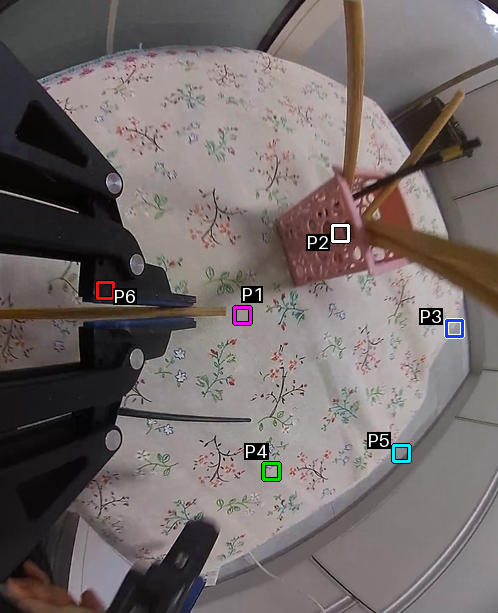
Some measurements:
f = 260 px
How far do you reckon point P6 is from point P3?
Somewhere around 121.1 cm.
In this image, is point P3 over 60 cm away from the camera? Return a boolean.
true
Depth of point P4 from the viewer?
I'd estimate 21.9 cm.
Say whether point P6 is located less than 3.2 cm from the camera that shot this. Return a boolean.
false
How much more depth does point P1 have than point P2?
Depth difference is 5.1 cm.
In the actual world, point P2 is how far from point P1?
10.4 cm or so.
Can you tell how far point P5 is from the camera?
I'd say 68.6 cm.
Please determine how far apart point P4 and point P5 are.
The distance is about 77.8 cm.
